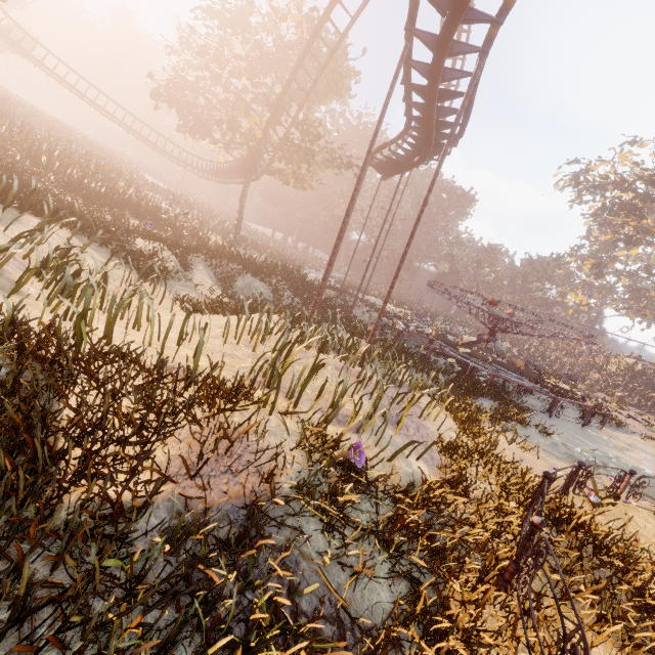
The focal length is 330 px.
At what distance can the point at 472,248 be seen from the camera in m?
75.1

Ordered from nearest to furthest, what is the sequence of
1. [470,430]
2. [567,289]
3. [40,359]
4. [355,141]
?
[40,359]
[470,430]
[567,289]
[355,141]

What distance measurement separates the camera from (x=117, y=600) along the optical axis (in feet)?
7.17

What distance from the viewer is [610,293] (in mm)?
54562

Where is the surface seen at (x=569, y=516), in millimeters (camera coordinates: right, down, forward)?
(4688, 3658, 6344)

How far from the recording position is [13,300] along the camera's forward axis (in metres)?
5.84

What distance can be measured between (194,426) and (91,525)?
1.41 meters

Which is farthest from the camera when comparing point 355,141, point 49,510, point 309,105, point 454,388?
point 355,141

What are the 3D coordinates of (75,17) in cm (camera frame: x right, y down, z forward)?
(-5614, -6889, 7288)

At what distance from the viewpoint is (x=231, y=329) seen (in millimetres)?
8570

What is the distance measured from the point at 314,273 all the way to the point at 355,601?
4136cm

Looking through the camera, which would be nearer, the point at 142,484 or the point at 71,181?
the point at 142,484

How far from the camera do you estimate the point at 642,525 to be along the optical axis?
295 inches

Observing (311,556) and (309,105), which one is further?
(309,105)

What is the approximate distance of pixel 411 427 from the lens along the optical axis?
8.20 m

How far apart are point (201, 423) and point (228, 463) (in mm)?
701

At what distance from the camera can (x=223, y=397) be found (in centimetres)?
472

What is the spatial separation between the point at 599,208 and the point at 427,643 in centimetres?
4638

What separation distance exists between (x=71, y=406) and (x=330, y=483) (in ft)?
10.4

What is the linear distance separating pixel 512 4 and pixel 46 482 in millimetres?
11959

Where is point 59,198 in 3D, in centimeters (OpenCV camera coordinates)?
(-1085, -525, 1328)

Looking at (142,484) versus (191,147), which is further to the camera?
(191,147)

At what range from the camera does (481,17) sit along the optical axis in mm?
7562
